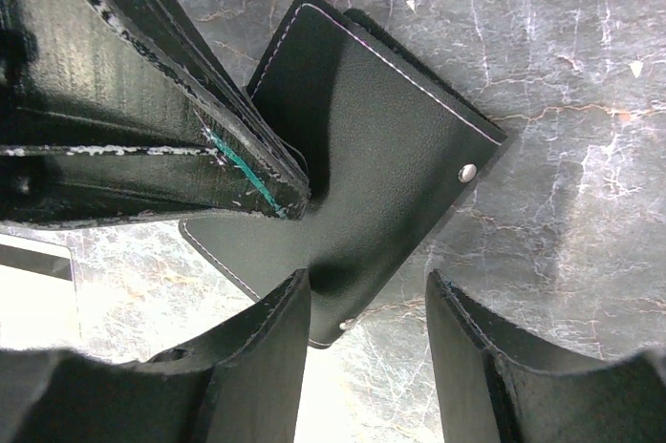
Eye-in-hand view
<question>Should the hand be moved left or right to match up with the gold credit card?</question>
<answer>Left</answer>
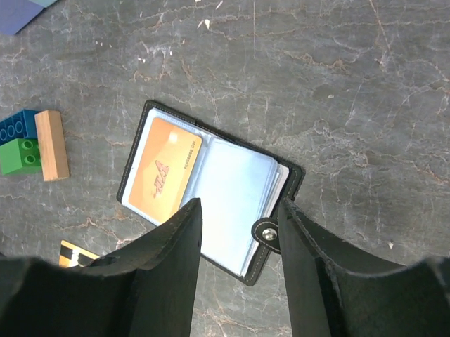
<question>Should the hand be moved left or right to match up with the card holder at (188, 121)?</question>
<answer>Left</answer>
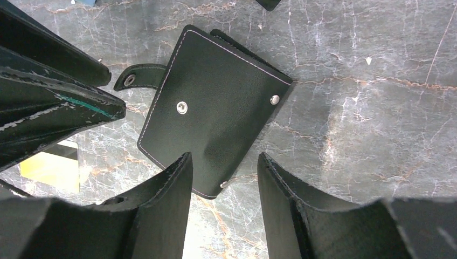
<question>Should the hand be moved left or right to match up with the gold credit card?</question>
<answer>Left</answer>
